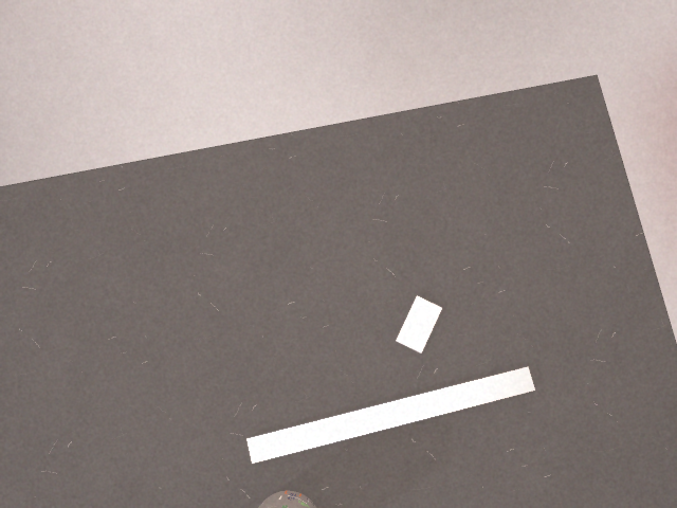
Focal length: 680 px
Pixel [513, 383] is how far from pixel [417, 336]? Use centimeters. 10.6
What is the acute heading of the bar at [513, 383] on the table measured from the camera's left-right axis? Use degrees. 14
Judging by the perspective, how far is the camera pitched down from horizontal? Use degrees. 78
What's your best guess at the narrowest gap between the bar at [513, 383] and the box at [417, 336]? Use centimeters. 3.9
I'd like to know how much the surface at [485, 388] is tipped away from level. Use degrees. 0
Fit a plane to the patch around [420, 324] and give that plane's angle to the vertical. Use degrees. 90
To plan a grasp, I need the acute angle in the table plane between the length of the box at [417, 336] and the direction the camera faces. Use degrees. 27
